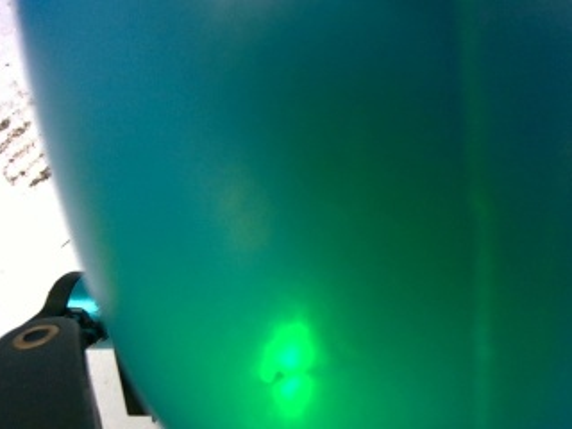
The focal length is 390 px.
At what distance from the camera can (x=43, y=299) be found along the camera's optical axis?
195 mm

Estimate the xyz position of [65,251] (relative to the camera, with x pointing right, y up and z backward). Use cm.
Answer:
(-11.0, -1.8, -20.3)

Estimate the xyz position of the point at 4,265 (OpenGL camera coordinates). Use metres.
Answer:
(-0.141, -0.026, -0.204)

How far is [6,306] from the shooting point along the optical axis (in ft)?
0.645

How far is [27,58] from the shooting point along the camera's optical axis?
0.245m

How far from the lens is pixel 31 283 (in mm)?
199

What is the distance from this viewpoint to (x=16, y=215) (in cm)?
21.3

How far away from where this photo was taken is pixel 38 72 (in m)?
0.230

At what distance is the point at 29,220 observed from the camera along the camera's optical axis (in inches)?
8.32

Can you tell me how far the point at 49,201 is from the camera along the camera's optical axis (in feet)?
0.702

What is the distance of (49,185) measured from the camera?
0.217m
